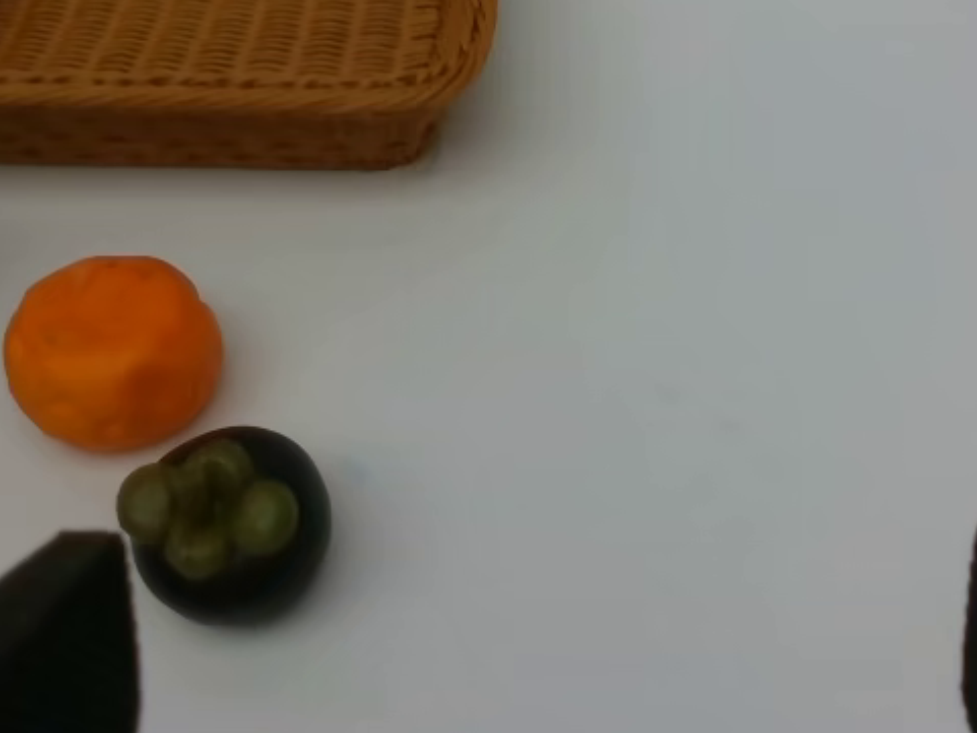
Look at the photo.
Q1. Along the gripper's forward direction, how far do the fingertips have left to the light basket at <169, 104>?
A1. 0.377 m

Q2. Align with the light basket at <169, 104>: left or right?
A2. left

